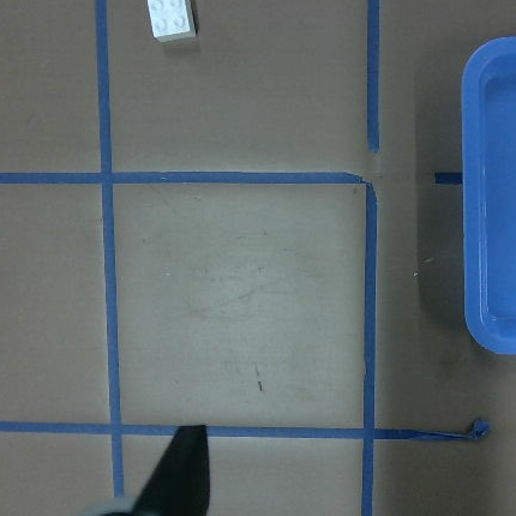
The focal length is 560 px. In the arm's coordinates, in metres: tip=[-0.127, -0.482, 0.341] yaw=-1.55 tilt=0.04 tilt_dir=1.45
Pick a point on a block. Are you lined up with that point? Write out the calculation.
Block: at (171, 12)
Where the gripper would land: (366, 254)
Error right in the image ~ -0.169 m
Error up in the image ~ 0.214 m
Image right, in the arm's axes = (cos(yaw), sin(yaw)) = (cos(-1.55), sin(-1.55)) = (0.021, -1.000)
Image up, in the arm's axes = (-sin(yaw), cos(yaw)) = (1.000, 0.021)
Move = error right * image right + error up * image up = -0.169 * (0.021, -1.000) + 0.214 * (1.000, 0.021) = (0.210, 0.173) m
Target = tip + move = (-0.127, -0.482) + (0.210, 0.173) = (0.083, -0.309) m
Length of the move = sqrt(0.210**2 + 0.173**2) = 0.272 m
Lined up (within 0.02 m)? 0.272 >= 0.02, so no
